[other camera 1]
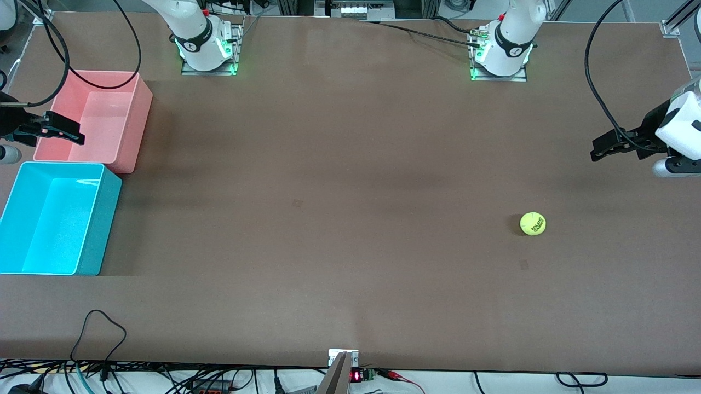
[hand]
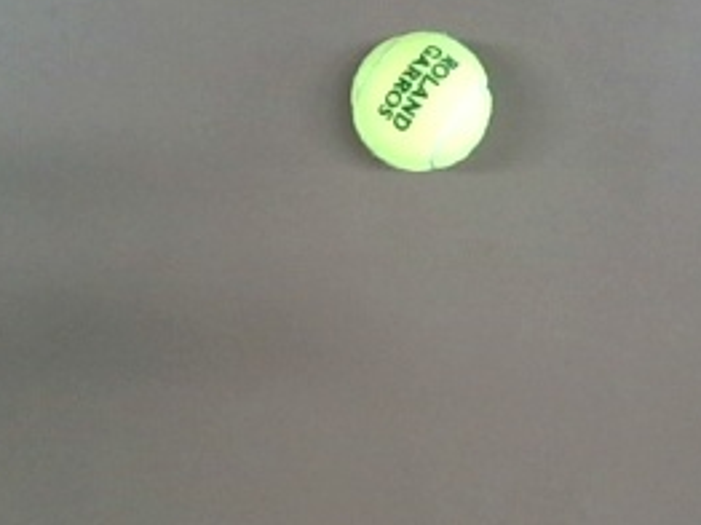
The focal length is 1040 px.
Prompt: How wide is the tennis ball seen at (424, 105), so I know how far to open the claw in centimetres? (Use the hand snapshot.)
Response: 7 centimetres

